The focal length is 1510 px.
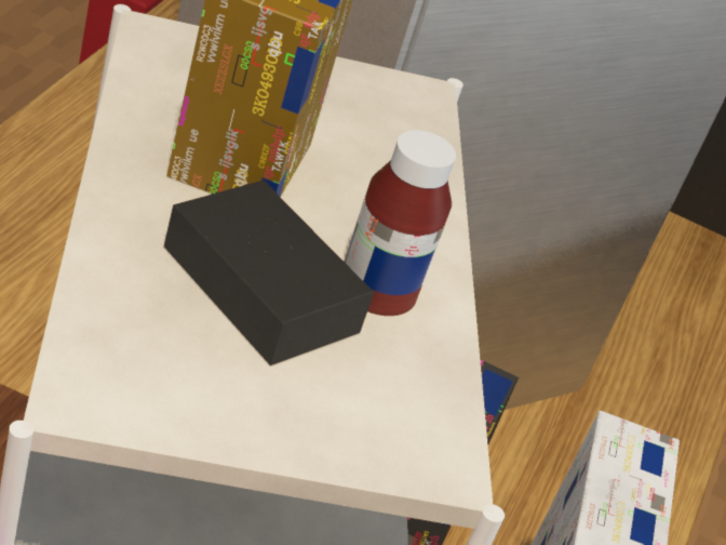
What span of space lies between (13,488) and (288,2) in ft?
0.900

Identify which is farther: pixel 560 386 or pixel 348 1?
pixel 560 386

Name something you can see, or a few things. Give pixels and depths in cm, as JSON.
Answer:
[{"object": "box", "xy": [267, 270], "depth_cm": 74.3}, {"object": "bottle", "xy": [402, 222], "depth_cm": 74.7}]

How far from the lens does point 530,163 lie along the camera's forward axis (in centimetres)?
116.5

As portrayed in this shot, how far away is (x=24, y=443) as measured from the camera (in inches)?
26.13

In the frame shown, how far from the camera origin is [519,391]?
1.392 metres

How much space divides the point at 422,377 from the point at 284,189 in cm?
15.1

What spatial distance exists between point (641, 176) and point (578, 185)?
6.9 cm

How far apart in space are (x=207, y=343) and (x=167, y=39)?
0.270 m

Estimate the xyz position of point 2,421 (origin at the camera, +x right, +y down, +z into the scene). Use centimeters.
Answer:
(-29.4, 12.1, 123.1)

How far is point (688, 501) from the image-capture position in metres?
1.372

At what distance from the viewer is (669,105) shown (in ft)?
3.959

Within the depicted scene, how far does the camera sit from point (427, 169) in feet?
2.410

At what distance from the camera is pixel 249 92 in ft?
2.567

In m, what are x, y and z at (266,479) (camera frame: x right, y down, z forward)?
(-0.044, 0.094, 0.685)

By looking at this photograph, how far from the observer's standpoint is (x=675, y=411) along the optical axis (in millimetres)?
1463
